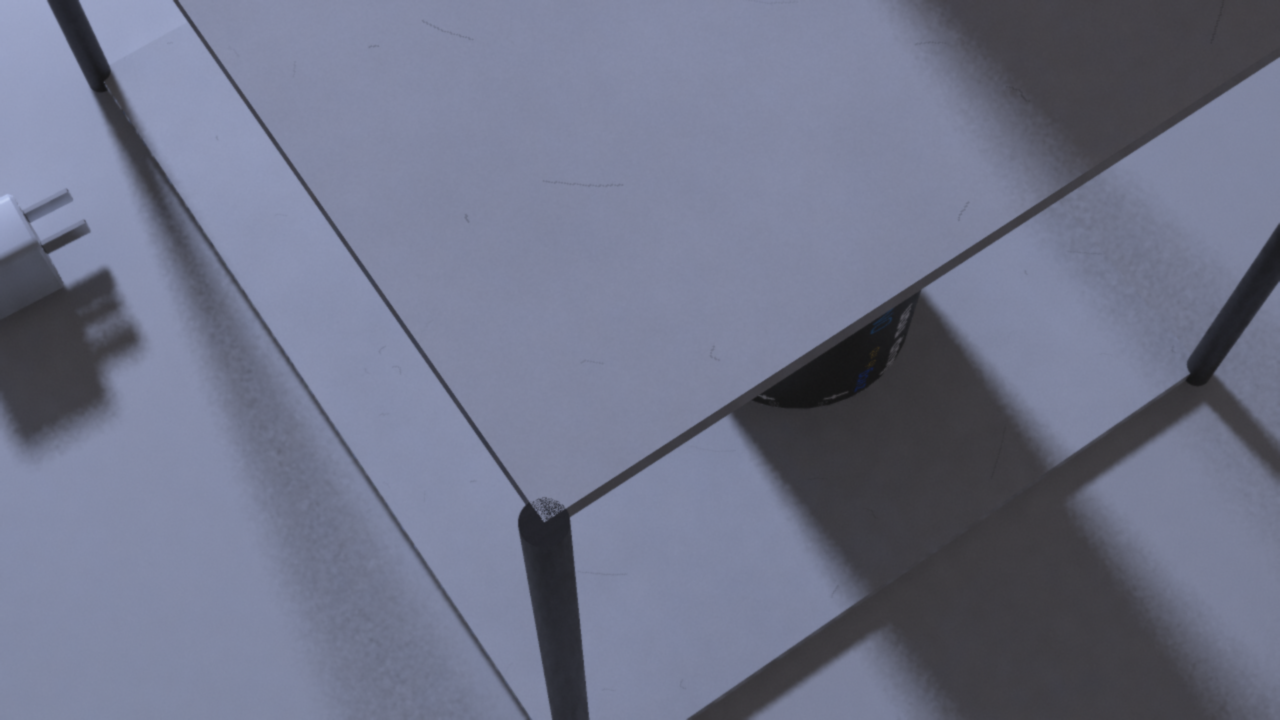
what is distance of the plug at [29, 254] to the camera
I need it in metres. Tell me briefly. Maybe 0.600 meters.
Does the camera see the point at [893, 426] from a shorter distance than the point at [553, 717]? no
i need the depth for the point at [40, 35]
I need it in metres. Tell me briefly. It's about 0.664 meters away.
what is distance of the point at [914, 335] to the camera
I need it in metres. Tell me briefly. The point at [914, 335] sits about 0.616 meters away.
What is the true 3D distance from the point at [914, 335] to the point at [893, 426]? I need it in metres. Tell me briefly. roughly 0.032 meters
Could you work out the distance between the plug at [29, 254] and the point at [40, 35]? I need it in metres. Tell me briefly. ~0.102 meters
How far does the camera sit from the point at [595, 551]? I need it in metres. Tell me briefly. That's 0.589 meters.
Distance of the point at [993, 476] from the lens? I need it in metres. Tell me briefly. Estimated at 0.598 meters.
